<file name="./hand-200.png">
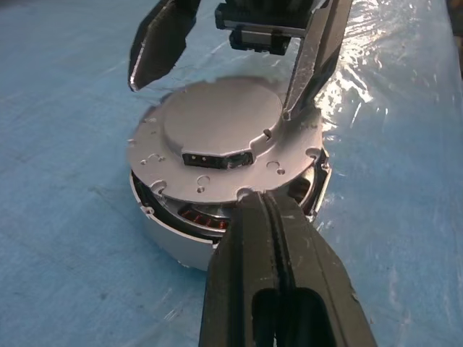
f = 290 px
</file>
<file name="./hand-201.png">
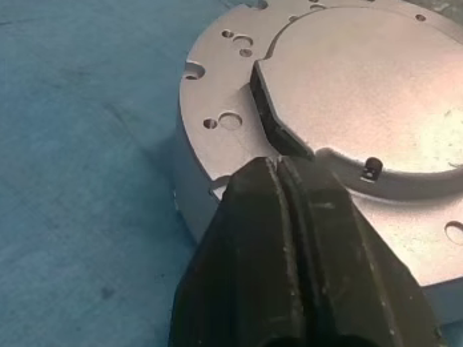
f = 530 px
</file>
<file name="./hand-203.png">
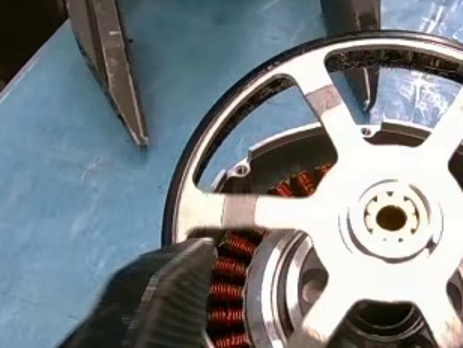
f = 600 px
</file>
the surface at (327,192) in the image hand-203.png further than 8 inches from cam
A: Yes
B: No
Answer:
B: No
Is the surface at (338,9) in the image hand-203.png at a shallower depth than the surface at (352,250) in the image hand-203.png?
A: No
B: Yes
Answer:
A: No
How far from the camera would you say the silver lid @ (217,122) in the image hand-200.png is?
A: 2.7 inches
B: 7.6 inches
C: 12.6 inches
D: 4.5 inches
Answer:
D: 4.5 inches
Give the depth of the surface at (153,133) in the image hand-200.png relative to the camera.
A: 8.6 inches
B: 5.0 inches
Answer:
B: 5.0 inches
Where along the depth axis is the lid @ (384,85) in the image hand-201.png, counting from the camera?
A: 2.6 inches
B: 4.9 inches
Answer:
B: 4.9 inches
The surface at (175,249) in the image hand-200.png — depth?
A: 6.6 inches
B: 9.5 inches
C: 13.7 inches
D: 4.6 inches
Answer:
D: 4.6 inches
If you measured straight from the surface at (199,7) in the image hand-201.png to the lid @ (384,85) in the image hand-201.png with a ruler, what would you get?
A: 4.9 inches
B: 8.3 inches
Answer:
A: 4.9 inches
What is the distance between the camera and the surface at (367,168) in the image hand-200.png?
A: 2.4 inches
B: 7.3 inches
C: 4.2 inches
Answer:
B: 7.3 inches
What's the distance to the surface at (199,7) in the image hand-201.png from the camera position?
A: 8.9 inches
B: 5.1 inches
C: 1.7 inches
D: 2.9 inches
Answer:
A: 8.9 inches
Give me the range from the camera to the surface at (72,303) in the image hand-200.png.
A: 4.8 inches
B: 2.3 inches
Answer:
A: 4.8 inches
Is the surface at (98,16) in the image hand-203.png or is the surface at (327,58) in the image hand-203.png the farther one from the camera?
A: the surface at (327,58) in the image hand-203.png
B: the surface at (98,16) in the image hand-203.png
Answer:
B: the surface at (98,16) in the image hand-203.png
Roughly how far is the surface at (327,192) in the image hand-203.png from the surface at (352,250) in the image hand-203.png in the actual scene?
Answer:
0.4 inches
